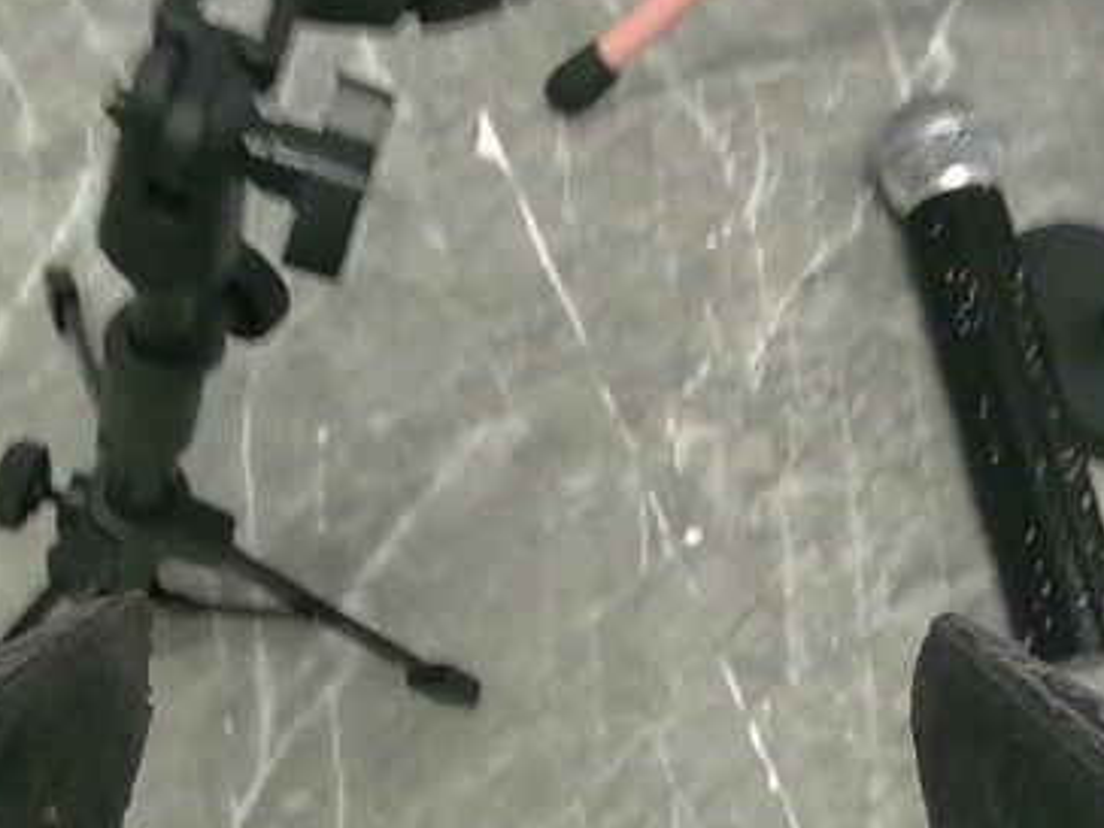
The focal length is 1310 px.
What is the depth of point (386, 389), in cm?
42.9
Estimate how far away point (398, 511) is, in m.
0.41
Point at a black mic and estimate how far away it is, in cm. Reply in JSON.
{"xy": [938, 162], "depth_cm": 50.3}
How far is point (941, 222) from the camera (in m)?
0.50
